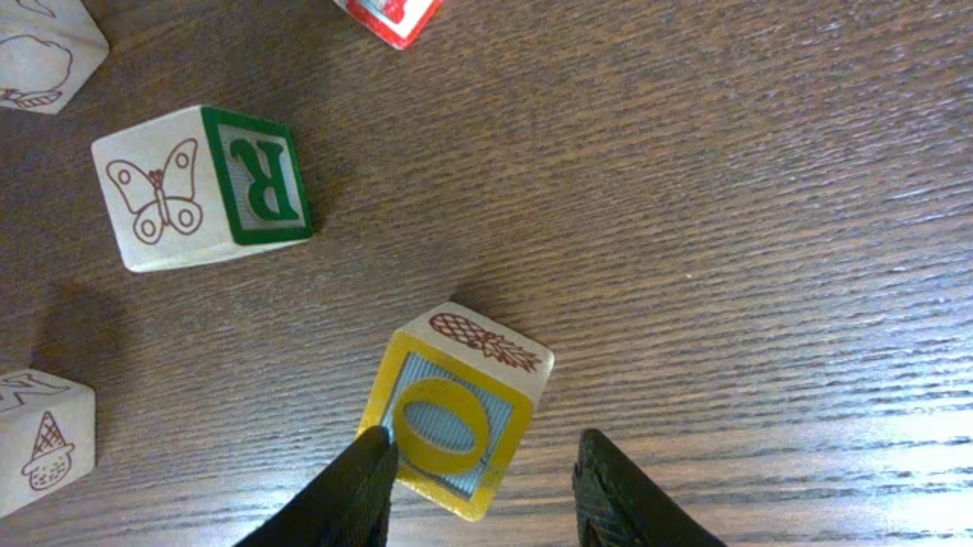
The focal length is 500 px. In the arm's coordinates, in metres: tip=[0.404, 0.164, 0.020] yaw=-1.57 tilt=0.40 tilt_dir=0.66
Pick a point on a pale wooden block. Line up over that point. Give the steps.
Pale wooden block: pixel (46, 403)
Where the gripper would land: (481, 452)
Offset right in the image ~ -0.138 m
Offset up in the image ~ -0.011 m, ignoring height (the point only appears above the landing spot because of the viewpoint)
Image right, in the arm's axes = (cos(yaw), sin(yaw)) = (cos(-1.57), sin(-1.57)) = (0.001, -1.000)
Image up, in the arm's axes = (-sin(yaw), cos(yaw)) = (1.000, 0.001)
Move = offset right * image right + offset up * image up = -0.138 * (0.001, -1.000) + (-0.011) * (1.000, 0.001) = (-0.011, 0.138) m
Goal = tip + move = (0.404, 0.164) + (-0.011, 0.138) = (0.393, 0.302) m
Distance to move = sqrt((-0.011)**2 + 0.138**2) = 0.138 m
Lined up to begin with (within 0.02 m)? 0.138 >= 0.02, so no
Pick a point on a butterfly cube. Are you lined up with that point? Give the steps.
Butterfly cube: pixel (198, 169)
Where the gripper would land: (481, 452)
Offset right in the image ~ -0.060 m
Offset up in the image ~ 0.054 m
Image right, in the arm's axes = (cos(yaw), sin(yaw)) = (cos(-1.57), sin(-1.57)) = (0.001, -1.000)
Image up, in the arm's axes = (-sin(yaw), cos(yaw)) = (1.000, 0.001)
Move = offset right * image right + offset up * image up = -0.060 * (0.001, -1.000) + 0.054 * (1.000, 0.001) = (0.054, 0.060) m
Goal = tip + move = (0.404, 0.164) + (0.054, 0.060) = (0.458, 0.224) m
Distance to move = sqrt(0.054**2 + 0.060**2) = 0.081 m
Lined up (within 0.02 m)? 0.081 >= 0.02, so no
